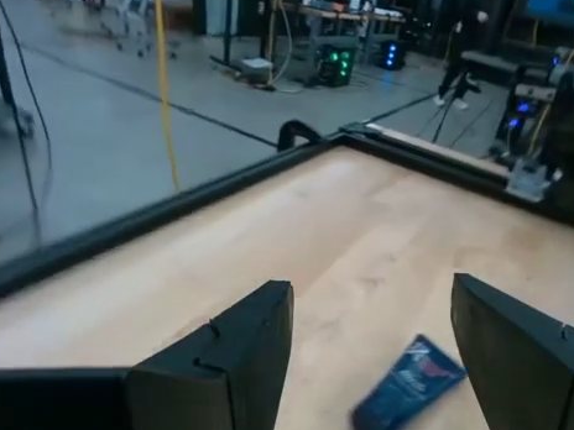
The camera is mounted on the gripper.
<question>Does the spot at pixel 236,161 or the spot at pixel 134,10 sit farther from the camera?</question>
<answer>The spot at pixel 134,10.</answer>
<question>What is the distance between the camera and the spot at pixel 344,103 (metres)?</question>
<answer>Approximately 4.2 m.</answer>
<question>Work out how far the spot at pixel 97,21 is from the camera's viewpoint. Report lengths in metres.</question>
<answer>Approximately 5.5 m.</answer>
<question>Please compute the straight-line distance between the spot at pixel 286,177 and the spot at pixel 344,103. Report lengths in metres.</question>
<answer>Approximately 3.9 m.</answer>
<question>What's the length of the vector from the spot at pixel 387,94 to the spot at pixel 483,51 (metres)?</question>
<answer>Approximately 4.0 m.</answer>
